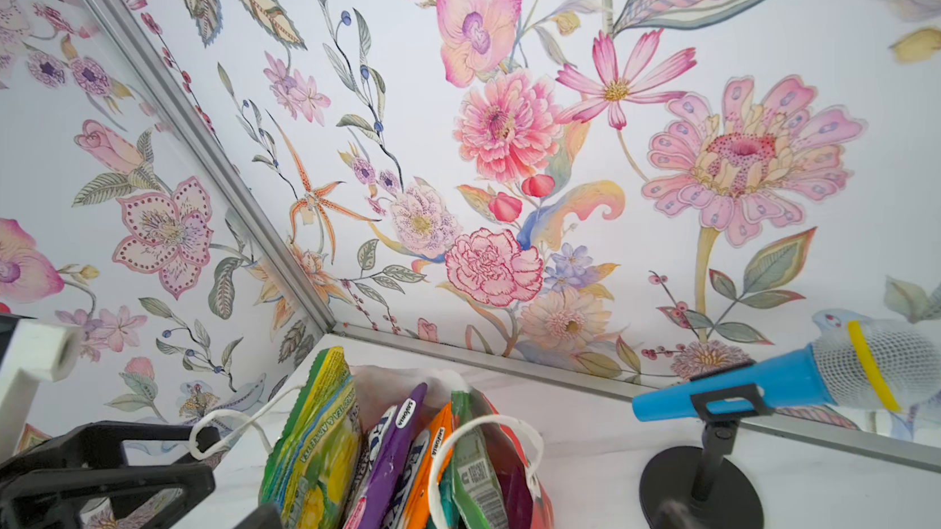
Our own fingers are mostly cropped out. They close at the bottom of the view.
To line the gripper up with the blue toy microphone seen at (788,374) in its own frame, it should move 0.22 meters right and 0.06 meters down.
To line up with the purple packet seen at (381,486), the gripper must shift left.
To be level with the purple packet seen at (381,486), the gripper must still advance 0.12 meters.
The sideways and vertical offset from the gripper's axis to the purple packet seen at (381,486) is 0.06 meters left and 0.14 meters down.
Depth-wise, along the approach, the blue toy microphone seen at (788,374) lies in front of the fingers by 0.14 meters.
